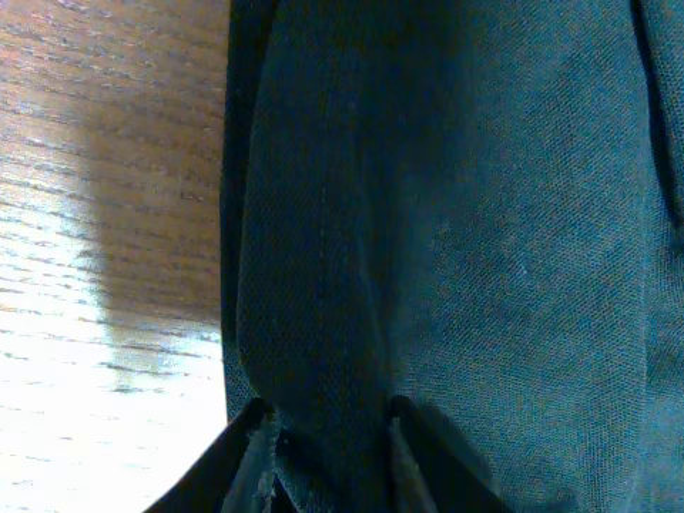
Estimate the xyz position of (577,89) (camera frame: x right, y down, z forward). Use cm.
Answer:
(5.6, -4.0, 11.2)

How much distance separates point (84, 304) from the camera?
0.10 m

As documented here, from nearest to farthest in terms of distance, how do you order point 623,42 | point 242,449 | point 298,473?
point 242,449 → point 298,473 → point 623,42

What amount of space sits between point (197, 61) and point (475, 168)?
0.07 m

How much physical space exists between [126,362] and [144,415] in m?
0.01

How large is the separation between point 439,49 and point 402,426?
79mm

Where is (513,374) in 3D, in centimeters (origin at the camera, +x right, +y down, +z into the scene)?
(4.5, 3.1, 12.2)

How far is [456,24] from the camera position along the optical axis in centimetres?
10.2

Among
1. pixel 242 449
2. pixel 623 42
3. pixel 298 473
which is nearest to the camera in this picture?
pixel 242 449

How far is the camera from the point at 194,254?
10.4 cm

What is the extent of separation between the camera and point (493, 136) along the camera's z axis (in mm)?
110

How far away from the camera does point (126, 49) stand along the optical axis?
0.09m

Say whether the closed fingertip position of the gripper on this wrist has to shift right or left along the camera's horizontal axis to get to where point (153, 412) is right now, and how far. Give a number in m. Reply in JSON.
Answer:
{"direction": "left", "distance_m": 0.041}

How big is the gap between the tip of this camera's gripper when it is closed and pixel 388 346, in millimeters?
26

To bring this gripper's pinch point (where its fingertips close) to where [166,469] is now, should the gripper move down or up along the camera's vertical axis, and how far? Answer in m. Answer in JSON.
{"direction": "down", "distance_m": 0.021}

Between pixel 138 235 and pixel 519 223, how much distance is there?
9.0cm

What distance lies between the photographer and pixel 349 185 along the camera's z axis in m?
0.09

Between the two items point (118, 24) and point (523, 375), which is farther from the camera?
point (523, 375)

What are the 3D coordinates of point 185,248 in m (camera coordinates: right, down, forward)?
(-0.035, -0.002, 0.103)

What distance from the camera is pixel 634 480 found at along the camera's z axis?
0.450 ft

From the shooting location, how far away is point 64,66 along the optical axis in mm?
88

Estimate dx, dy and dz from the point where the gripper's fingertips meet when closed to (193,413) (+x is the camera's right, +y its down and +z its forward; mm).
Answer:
(-32, 6, 19)

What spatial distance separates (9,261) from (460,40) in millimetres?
109

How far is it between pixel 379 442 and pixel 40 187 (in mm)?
86

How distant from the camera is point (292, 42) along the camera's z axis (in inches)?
3.59

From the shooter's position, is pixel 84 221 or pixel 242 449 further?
pixel 84 221
